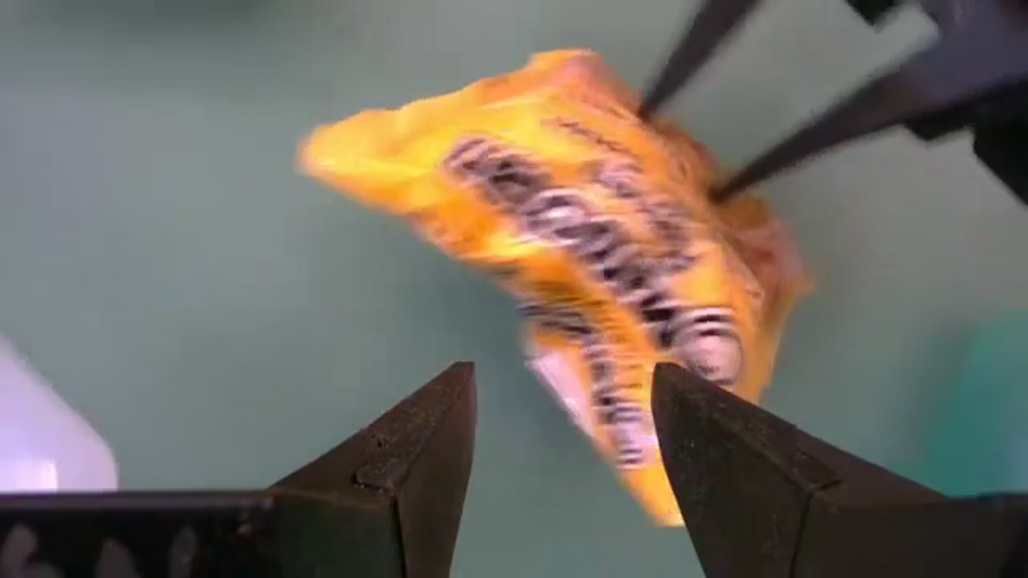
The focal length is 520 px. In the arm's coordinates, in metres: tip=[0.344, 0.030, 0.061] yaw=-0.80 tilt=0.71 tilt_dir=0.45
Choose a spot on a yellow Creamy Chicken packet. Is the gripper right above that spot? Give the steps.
Yellow Creamy Chicken packet: pixel (551, 190)
Spot straight below the gripper: (497, 414)
Error right in the image ≈ 0.000 m
Error up in the image ≈ 0.049 m
Image right, in the arm's axes = (cos(yaw), sin(yaw)) = (cos(-0.80), sin(-0.80)) = (0.697, -0.717)
Image up, in the arm's axes = (-sin(yaw), cos(yaw)) = (0.717, 0.697)
Move = error right * image right + error up * image up = 0.000 * (0.697, -0.717) + 0.049 * (0.717, 0.697) = (0.035, 0.034) m
New position = tip + move = (0.344, 0.030) + (0.035, 0.034) = (0.379, 0.064) m
Length of the move = sqrt(0.035^2 + 0.034^2) = 0.049 m
Lined up (within 0.02 m)? 0.049 >= 0.02, so no
